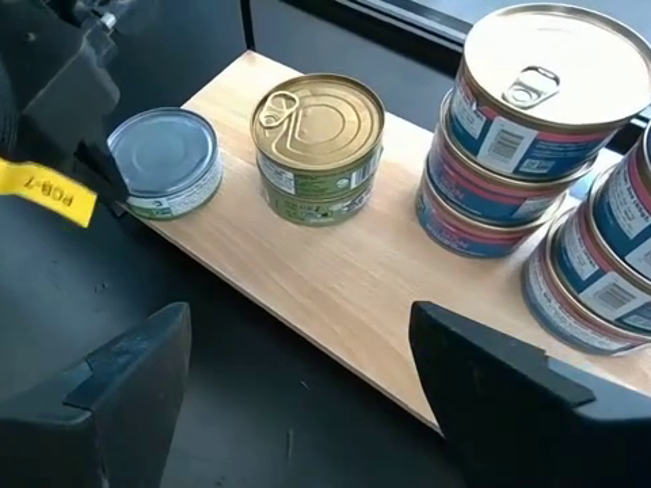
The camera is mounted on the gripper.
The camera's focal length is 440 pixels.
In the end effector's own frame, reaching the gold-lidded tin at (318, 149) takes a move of 1 in right, 1 in up and 7 in forward.
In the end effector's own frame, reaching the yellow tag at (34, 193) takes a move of 5 in left, 0 in up and 4 in forward.
